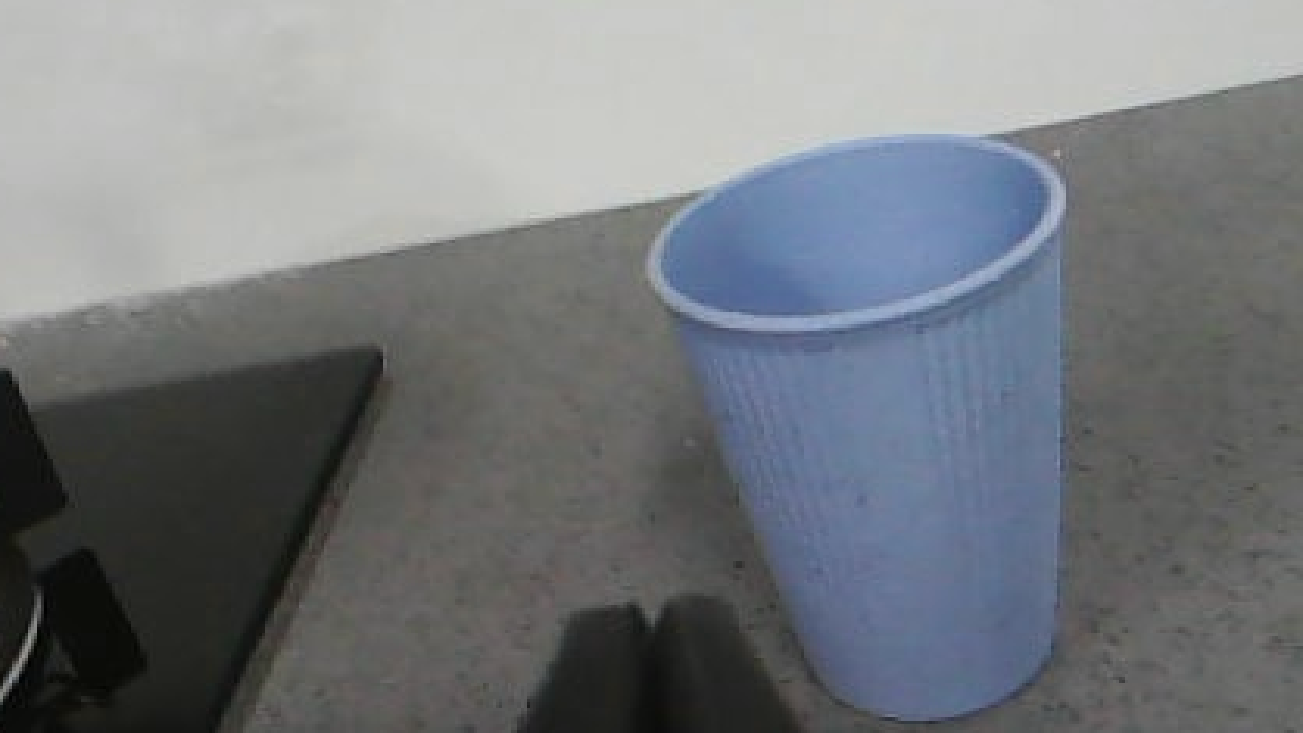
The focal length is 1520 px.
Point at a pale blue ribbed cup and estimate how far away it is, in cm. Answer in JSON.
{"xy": [886, 513], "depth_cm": 28.8}
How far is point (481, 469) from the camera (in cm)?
45.6
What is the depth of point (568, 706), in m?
0.092
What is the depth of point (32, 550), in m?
0.461
